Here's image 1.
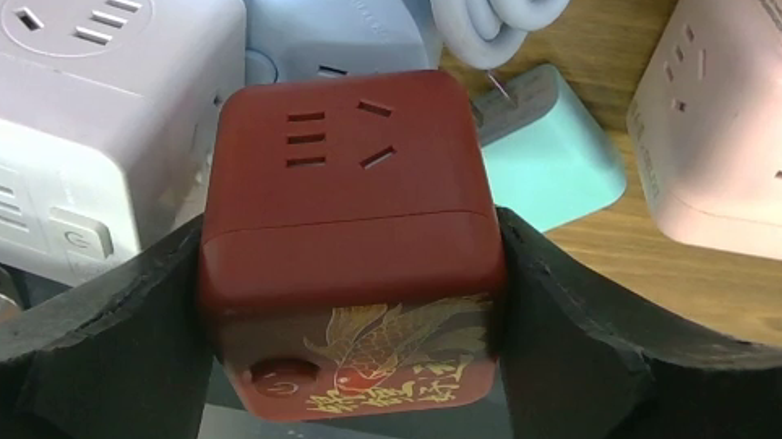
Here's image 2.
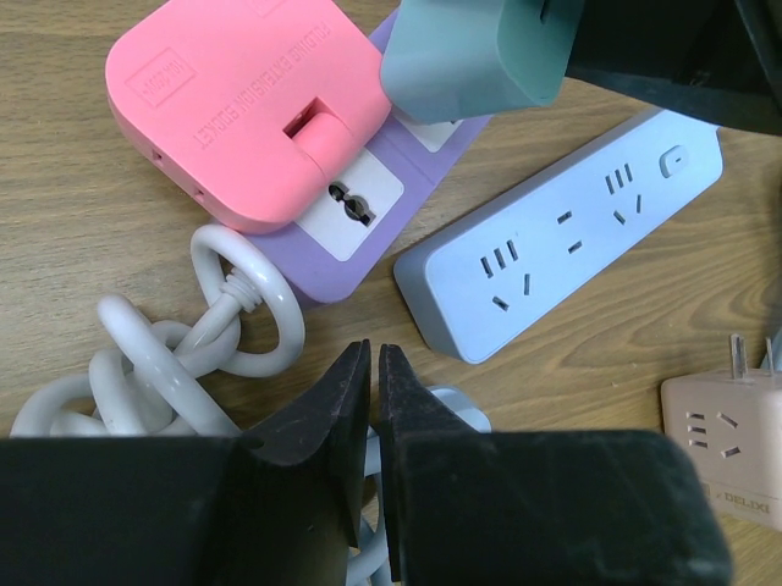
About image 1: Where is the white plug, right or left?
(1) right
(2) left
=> 2
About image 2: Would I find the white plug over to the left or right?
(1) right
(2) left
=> 1
